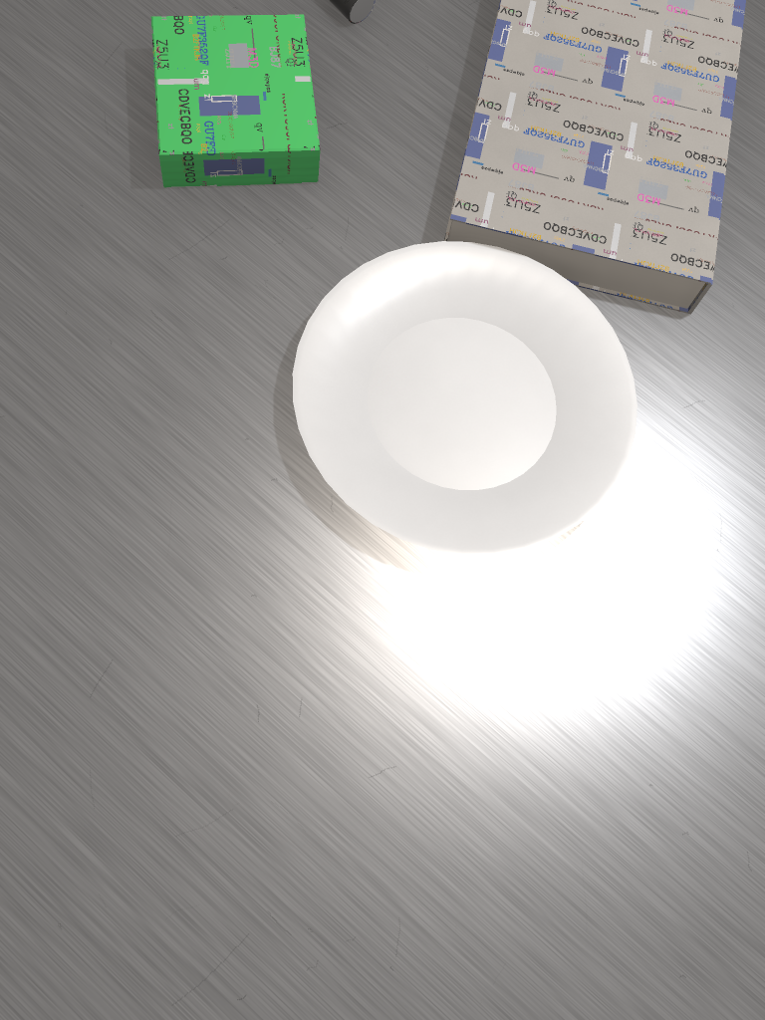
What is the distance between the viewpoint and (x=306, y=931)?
402mm

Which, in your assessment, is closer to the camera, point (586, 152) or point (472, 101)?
point (586, 152)

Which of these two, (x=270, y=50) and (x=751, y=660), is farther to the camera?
(x=270, y=50)

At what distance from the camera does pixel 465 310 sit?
499 millimetres

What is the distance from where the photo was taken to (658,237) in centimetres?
49.8

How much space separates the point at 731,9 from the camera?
21.84 inches

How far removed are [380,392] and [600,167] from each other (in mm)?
158

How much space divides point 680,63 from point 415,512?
0.925ft

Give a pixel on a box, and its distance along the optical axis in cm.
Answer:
(234, 101), 50.3 cm

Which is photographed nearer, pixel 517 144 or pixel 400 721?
pixel 400 721

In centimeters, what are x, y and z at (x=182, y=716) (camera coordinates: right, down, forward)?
(-8.1, 8.4, 42.6)

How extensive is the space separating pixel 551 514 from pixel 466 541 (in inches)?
1.60

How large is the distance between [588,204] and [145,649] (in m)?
0.29

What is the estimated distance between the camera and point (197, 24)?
51.7 centimetres

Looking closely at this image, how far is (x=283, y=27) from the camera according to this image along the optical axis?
0.52 m

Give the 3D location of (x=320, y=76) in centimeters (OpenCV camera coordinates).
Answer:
(-3.2, -22.6, 54.7)

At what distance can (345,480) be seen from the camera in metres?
0.45

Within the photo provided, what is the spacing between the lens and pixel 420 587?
45.5 centimetres
